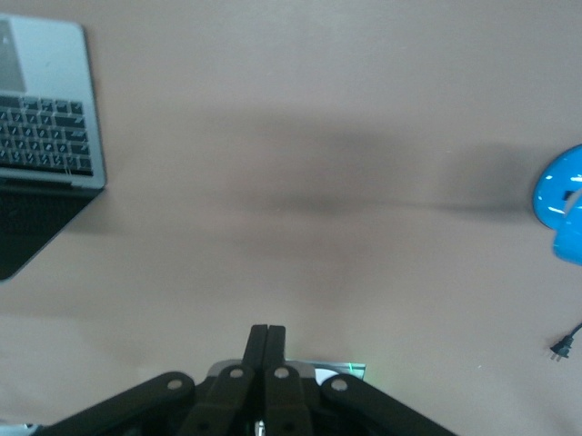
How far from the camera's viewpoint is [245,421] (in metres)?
0.111

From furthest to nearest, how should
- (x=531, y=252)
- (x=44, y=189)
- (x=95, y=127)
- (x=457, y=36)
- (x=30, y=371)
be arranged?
(x=30, y=371)
(x=531, y=252)
(x=44, y=189)
(x=95, y=127)
(x=457, y=36)

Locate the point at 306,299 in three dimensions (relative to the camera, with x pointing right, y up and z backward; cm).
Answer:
(2.2, -13.6, -60.0)

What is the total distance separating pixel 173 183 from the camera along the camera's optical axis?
51.0 cm

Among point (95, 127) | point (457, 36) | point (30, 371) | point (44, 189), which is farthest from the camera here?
point (30, 371)

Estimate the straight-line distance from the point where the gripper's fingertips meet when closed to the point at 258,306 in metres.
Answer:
0.456

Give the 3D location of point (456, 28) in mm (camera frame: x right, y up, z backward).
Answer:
(197, 231, -420)

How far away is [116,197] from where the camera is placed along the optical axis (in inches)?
20.51

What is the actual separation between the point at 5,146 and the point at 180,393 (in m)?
0.546

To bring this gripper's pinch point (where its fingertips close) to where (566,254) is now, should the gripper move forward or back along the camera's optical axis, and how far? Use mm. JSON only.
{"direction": "forward", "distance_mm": 154}

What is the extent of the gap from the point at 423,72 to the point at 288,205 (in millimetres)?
252

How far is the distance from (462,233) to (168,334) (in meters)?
0.533

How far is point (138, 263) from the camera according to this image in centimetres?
57.2

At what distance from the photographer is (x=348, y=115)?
1.529ft

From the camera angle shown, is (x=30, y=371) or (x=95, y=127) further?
(x=30, y=371)

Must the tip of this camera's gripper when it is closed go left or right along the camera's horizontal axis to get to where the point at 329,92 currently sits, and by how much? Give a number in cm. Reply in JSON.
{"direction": "right", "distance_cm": 5.8}

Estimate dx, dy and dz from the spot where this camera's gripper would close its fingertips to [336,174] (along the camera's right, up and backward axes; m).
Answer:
(0.073, 0.123, -0.338)

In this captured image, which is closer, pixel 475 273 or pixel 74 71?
pixel 74 71

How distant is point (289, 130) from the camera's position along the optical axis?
0.475m

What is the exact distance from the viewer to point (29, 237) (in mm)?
398

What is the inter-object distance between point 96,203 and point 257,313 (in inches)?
12.33

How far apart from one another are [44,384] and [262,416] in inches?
31.26

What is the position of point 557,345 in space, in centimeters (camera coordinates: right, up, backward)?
(48.4, -23.1, -63.8)

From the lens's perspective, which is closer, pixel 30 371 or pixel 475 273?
pixel 475 273

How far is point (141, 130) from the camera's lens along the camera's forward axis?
0.477m

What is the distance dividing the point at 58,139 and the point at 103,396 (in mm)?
534

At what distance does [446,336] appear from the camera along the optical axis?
24.99 inches
